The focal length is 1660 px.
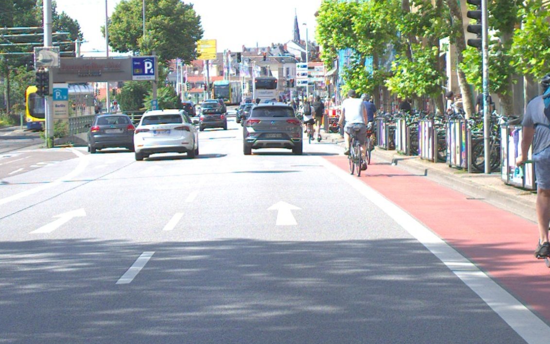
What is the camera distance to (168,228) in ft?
65.3

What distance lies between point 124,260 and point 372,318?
4.87 metres

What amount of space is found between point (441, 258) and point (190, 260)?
92.3 inches

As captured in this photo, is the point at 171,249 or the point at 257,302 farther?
the point at 171,249

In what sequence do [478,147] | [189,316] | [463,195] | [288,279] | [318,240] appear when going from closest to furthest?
[189,316]
[288,279]
[318,240]
[463,195]
[478,147]

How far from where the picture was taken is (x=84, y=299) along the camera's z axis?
12862 millimetres

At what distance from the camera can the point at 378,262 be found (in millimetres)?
15144

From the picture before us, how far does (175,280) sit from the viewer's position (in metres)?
13.8

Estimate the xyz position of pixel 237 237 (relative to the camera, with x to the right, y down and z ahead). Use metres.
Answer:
(-0.42, 0.71, 18.31)

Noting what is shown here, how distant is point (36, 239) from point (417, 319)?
27.9 feet

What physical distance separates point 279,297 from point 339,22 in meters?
61.6

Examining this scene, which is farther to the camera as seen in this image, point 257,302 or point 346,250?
point 346,250

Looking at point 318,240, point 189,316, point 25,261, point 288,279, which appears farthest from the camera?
point 318,240

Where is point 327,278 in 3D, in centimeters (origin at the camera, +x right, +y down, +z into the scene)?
(44, 88, 1383)

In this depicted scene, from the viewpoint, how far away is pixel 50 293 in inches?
514

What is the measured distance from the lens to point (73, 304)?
12.3m

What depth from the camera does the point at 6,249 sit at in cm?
1758

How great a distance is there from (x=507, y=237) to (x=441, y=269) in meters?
3.50

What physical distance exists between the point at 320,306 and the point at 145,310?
1257 mm

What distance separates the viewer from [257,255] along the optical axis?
1583cm

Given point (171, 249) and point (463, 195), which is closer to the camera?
point (171, 249)

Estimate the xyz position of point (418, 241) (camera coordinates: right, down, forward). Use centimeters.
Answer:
(153, 73, 1771)

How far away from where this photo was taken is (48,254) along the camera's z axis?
16.7 meters
